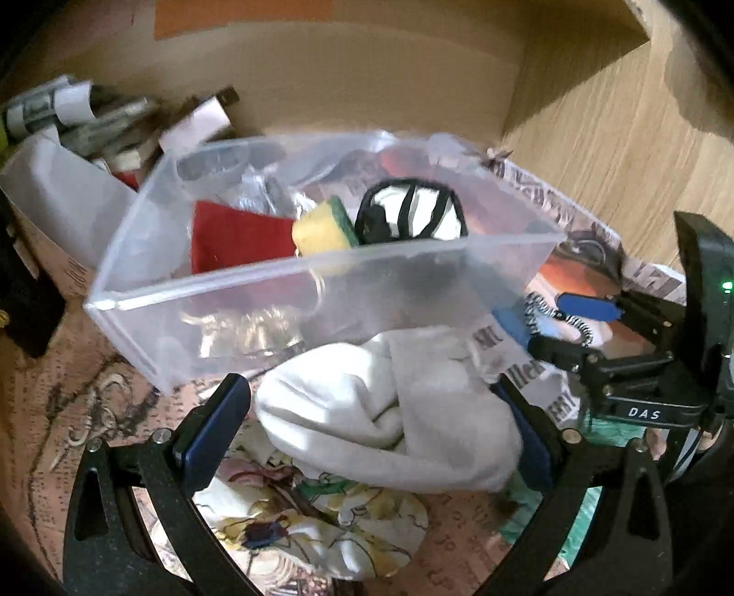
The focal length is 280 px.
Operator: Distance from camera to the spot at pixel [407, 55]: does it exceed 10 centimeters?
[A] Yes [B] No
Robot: A
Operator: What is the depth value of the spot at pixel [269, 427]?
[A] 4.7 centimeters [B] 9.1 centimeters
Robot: B
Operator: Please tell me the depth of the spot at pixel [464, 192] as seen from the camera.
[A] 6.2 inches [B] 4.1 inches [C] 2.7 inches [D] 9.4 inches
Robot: D
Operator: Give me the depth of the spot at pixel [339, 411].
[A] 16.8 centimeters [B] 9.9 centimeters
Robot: B
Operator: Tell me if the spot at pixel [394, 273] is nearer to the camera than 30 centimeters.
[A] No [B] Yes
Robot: B
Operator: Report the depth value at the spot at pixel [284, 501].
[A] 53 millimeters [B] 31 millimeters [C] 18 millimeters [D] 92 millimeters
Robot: D
